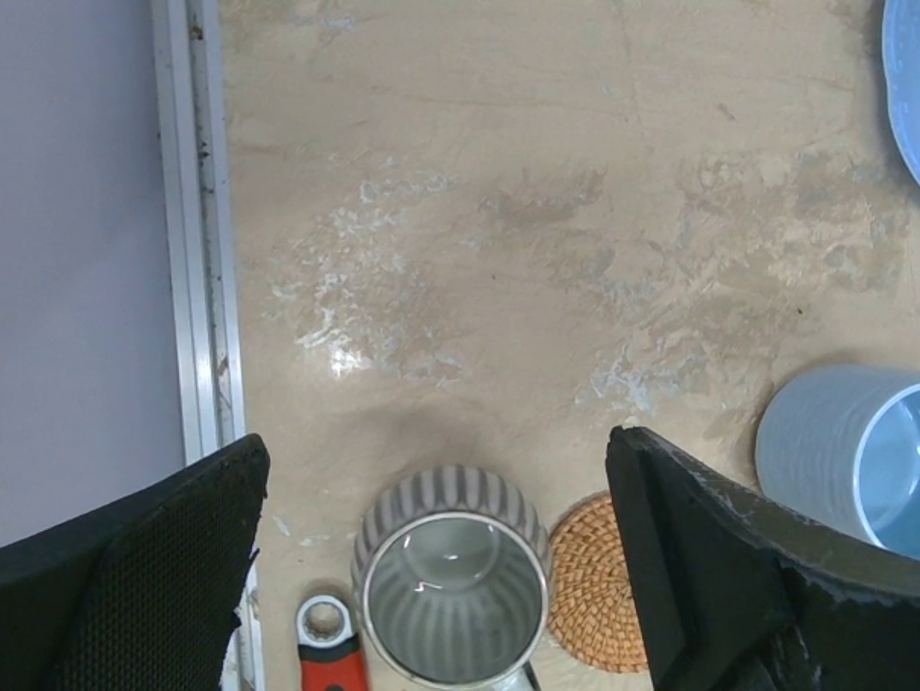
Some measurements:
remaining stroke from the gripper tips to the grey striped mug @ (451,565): 7 centimeters
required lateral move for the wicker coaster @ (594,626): right
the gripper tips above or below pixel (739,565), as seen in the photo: above
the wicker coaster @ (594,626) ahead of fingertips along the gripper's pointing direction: 5 centimeters
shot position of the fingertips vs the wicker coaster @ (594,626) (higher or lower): higher
